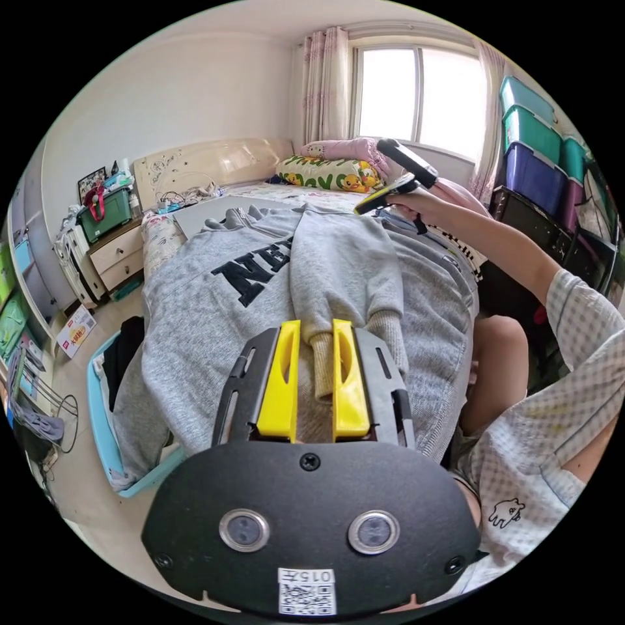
What depth does the camera see point <293, 181> at? 2403 millimeters.
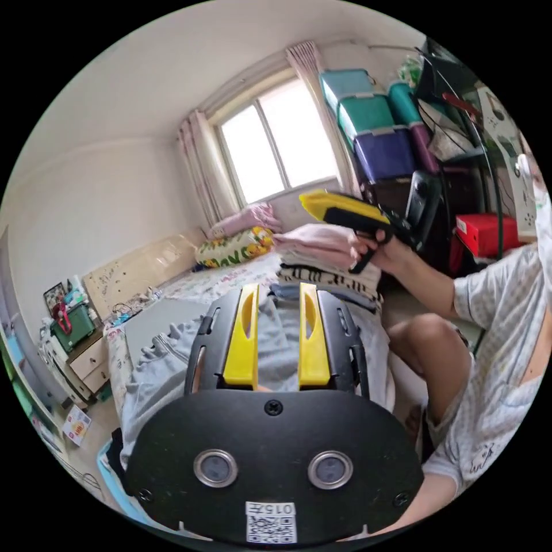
What depth does the camera see point <180, 313> at? 1298 millimeters.
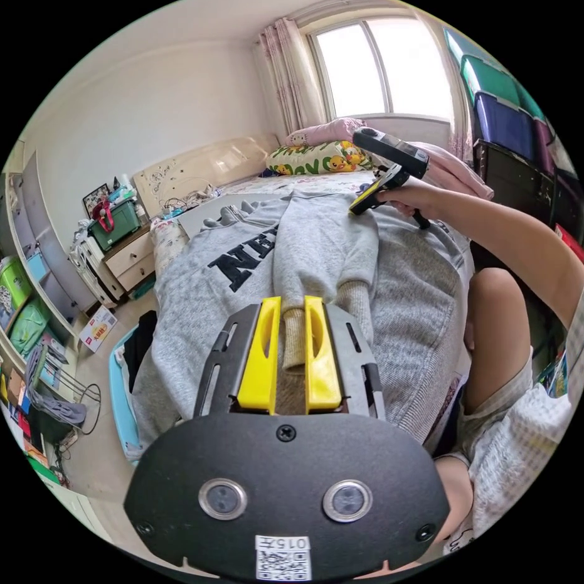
What depth does the camera see point <184, 387> at? 281 millimeters.
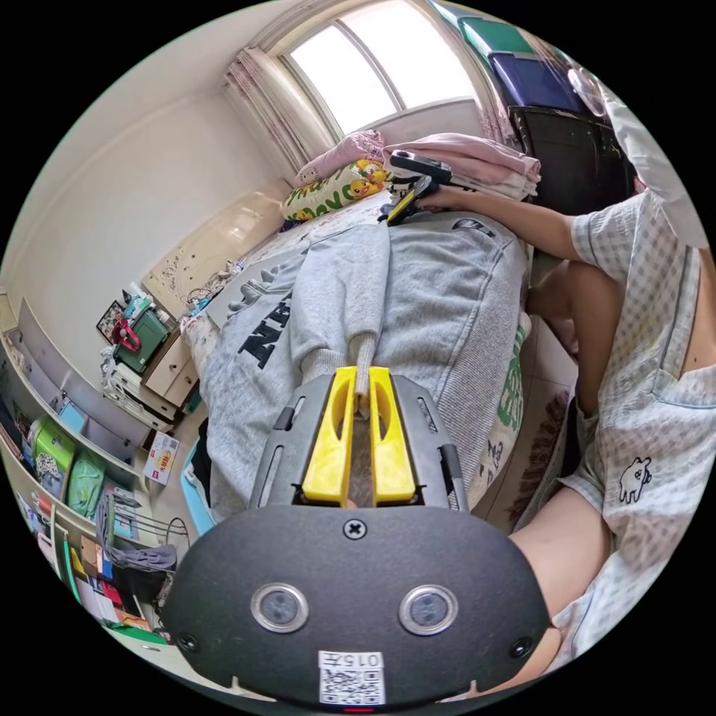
What depth does the camera see point <494, 377> at? 283 millimeters.
